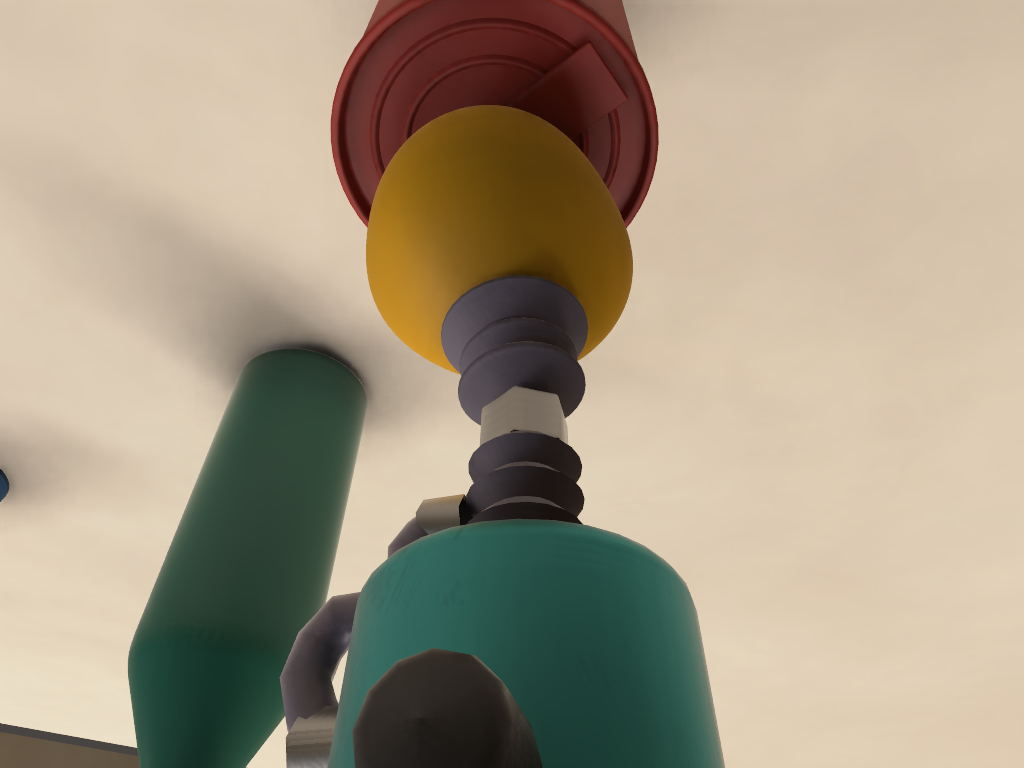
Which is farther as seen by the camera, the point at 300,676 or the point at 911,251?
the point at 911,251

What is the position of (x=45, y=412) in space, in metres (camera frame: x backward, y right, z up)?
(-0.388, -0.254, -0.015)

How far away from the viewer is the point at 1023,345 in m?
0.342

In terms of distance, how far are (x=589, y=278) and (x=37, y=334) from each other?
1.091 feet

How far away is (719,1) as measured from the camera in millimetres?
236

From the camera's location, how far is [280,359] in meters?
0.341

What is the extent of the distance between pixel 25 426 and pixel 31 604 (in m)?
0.230

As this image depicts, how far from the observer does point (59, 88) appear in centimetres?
26.1

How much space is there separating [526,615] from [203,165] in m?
0.272

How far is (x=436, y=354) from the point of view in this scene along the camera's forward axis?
126mm

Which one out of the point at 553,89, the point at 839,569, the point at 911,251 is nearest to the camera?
the point at 553,89

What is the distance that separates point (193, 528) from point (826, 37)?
0.292 meters

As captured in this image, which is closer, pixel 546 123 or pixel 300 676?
pixel 300 676

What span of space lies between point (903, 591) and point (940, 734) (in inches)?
12.59

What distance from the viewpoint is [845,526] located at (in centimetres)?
45.4

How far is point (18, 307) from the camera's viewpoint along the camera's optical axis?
0.335 m

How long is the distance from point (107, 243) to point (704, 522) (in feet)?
1.189

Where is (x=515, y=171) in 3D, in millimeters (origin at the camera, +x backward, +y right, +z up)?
(-114, 1, 34)

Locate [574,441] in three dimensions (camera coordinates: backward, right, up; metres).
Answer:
(-0.398, 0.035, -0.032)

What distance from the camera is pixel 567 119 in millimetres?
144

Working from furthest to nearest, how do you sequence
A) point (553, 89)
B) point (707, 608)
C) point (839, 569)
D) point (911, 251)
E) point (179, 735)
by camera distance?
point (707, 608), point (839, 569), point (911, 251), point (179, 735), point (553, 89)

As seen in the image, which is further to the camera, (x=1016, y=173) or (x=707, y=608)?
(x=707, y=608)

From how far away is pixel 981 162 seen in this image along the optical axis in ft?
0.904
